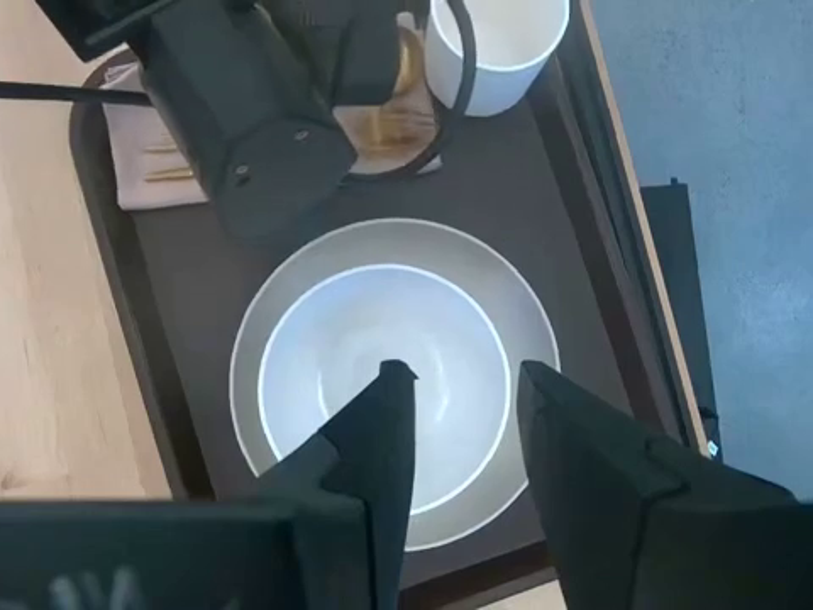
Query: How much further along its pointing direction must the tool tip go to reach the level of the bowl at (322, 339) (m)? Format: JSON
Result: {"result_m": 0.24}
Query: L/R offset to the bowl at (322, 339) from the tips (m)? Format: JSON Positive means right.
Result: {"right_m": -0.07}
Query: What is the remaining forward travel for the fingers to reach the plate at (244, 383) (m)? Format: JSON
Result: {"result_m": 0.23}
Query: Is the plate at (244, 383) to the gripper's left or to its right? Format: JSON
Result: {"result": "left"}
